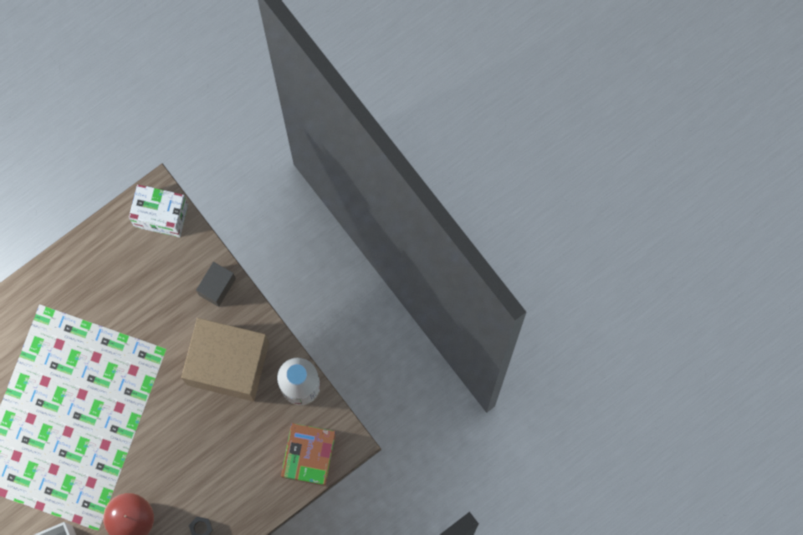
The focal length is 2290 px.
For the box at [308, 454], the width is 7 centimetres.
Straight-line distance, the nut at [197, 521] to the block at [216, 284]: 36 centimetres.
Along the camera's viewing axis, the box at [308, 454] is 348 centimetres out.
